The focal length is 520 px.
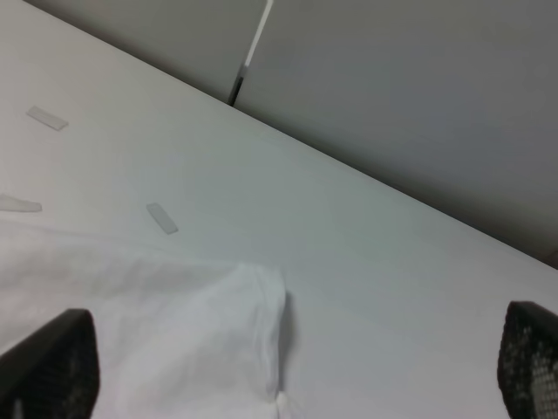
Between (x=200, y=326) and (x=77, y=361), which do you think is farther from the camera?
(x=200, y=326)

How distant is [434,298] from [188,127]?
0.28 m

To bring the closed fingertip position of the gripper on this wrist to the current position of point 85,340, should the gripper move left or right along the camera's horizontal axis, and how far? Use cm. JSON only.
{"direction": "left", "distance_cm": 4.6}

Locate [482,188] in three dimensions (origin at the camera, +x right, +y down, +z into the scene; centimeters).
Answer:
(21.7, -2.6, 55.9)

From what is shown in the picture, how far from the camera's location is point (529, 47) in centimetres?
43.7

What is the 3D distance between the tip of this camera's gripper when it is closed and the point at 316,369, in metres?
0.29

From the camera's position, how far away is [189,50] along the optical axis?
0.52 metres

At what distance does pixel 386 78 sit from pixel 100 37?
29.1cm

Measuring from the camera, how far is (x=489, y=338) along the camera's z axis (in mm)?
482

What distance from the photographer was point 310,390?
0.39 meters

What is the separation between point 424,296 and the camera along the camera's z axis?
0.48 m

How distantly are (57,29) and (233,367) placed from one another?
1.198 feet

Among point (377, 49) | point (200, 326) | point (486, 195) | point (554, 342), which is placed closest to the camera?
point (554, 342)

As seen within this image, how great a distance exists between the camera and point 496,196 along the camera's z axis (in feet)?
1.85

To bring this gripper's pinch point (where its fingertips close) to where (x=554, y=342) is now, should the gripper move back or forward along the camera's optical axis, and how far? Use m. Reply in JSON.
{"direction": "back", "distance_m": 0.022}

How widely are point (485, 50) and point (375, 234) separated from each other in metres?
0.19

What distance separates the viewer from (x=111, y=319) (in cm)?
36.5

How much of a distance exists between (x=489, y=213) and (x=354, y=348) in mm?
258

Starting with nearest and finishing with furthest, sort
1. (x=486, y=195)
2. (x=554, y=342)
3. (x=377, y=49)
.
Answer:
(x=554, y=342)
(x=377, y=49)
(x=486, y=195)

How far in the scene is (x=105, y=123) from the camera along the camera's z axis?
46.6cm

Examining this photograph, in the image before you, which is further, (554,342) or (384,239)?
(384,239)

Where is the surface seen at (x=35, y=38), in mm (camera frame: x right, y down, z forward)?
(-225, -162, 494)

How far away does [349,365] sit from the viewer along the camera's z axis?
0.41m

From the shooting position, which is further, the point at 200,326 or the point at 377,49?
the point at 377,49

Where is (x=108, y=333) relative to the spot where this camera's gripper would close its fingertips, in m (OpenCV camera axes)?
(-0.119, 0.051, 0.239)

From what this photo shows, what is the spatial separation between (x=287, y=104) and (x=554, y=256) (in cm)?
35.3

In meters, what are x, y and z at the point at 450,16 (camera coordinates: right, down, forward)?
(0.141, -0.160, 0.433)
